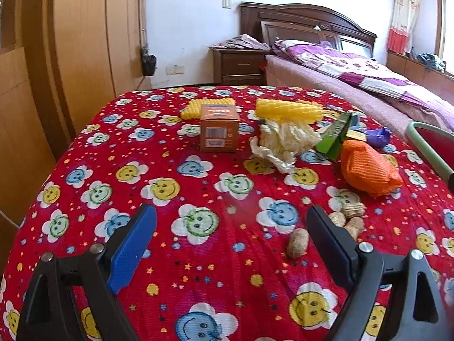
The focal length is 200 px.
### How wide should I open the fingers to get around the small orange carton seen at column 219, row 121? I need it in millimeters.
My estimate is 41 millimeters.

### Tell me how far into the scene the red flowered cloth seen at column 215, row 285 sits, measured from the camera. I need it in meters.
I'd estimate 0.113 meters.

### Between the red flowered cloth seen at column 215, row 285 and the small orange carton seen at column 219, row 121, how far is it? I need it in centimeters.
About 16.0 centimeters.

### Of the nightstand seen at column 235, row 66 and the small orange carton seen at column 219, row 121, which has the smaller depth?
The small orange carton.

